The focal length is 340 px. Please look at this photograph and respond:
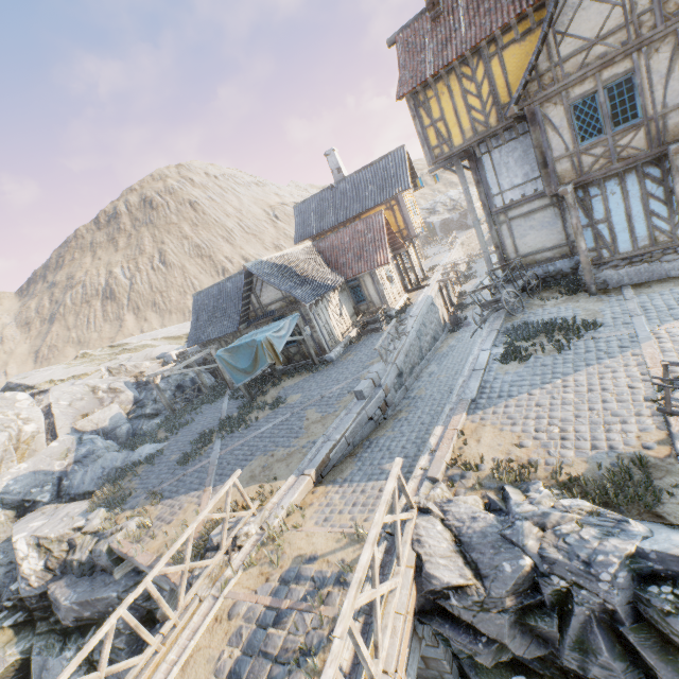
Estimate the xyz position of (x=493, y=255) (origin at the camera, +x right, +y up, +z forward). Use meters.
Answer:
(19.78, 10.81, 43.50)

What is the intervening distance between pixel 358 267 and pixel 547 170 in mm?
11213

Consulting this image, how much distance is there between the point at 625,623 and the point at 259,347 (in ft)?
44.1

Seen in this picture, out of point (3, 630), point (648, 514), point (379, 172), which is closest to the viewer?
point (648, 514)

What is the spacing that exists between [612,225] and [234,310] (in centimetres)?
1860

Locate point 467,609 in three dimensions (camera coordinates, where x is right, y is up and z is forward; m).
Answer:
(1.91, -4.04, 5.08)

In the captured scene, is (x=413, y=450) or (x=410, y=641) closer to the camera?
(x=410, y=641)

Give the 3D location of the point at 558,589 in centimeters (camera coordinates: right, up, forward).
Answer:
(313, -357, 485)

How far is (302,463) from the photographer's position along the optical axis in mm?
9969

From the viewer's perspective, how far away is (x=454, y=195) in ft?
203

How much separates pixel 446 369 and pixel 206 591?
1250 cm

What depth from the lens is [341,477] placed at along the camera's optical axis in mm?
9227

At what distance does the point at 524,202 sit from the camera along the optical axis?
1458 cm

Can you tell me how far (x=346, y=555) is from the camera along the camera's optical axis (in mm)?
6340

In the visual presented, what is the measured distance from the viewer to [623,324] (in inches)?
391

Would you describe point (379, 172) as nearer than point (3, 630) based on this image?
No

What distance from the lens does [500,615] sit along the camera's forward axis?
494 centimetres

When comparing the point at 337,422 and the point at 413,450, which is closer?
the point at 413,450

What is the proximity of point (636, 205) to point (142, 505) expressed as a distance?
64.1 ft

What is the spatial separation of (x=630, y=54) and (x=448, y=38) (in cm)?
670

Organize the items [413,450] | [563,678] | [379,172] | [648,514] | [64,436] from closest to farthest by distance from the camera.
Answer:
[648,514] < [563,678] < [413,450] < [64,436] < [379,172]

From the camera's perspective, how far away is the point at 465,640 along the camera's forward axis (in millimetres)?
5230

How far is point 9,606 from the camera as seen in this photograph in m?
11.5
